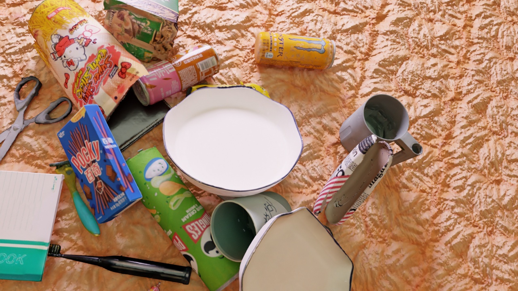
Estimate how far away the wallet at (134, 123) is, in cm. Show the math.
Edge pixels: (156, 102), (122, 151)
Physical span ≈ 9.9 cm
Apparent span = √((156 - 122)² + (151 - 102)²) = 60 px
Focal length ≈ 370 px
Depth = focal length · physical span / apparent span = 370 · 9.9 / 60 = 61.0 cm
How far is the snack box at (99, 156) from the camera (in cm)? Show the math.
Edge pixels: (73, 115), (120, 213)
Physical span ≈ 15.9 cm
Apparent span = √((120 - 73)² + (213 - 115)²) = 109 px
Depth = focal length · physical span / apparent span = 370 · 15.9 / 109 = 54.0 cm
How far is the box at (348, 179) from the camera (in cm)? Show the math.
Edge pixels: (386, 142), (328, 221)
Physical span ≈ 16.0 cm
Apparent span = √((386 - 328)² + (221 - 142)²) = 98 px
Depth = focal length · physical span / apparent span = 370 · 16.0 / 98 = 60.4 cm
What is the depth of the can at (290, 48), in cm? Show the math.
Edge pixels: (254, 47), (334, 54)
Physical span ≈ 15.2 cm
Apparent span = √((334 - 254)² + (54 - 47)²) = 80 px
Depth = focal length · physical span / apparent span = 370 · 15.2 / 80 = 70.3 cm
